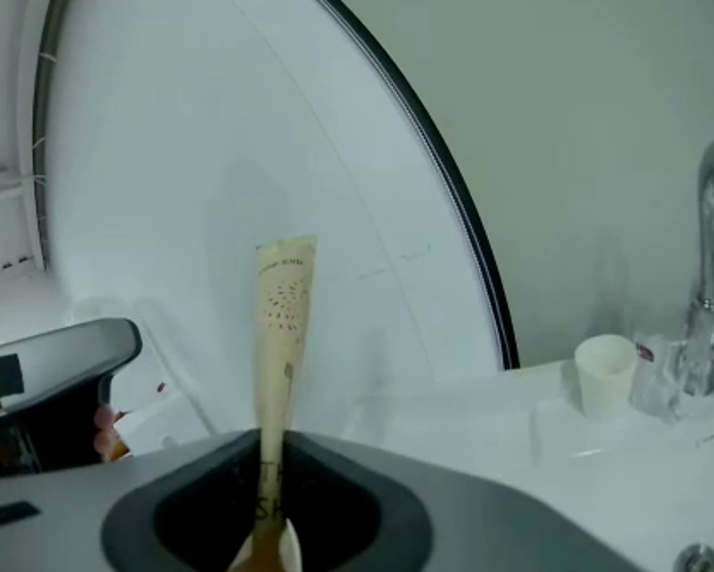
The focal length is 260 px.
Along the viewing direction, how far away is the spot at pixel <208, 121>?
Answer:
0.386 meters
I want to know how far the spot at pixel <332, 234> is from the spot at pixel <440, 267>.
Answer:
0.157 meters
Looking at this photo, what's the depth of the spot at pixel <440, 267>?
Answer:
0.337 meters
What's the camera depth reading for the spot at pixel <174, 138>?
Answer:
0.427 meters
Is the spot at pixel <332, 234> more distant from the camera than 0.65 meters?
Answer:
no
